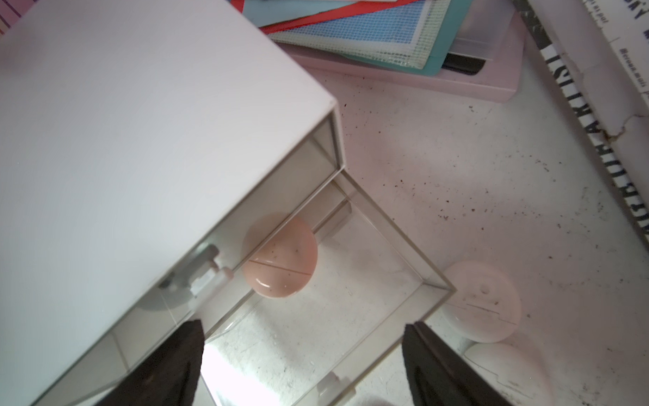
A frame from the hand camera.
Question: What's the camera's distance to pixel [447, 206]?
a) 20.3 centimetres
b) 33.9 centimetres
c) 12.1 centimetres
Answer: a

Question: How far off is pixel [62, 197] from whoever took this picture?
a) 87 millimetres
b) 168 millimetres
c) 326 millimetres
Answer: a

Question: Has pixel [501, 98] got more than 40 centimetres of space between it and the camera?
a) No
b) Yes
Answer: a

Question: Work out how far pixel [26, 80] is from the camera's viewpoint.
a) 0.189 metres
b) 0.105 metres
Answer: b

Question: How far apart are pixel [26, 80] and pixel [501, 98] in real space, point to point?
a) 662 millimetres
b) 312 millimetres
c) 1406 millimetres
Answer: b

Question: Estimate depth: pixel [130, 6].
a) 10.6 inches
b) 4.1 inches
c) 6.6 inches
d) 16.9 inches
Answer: b

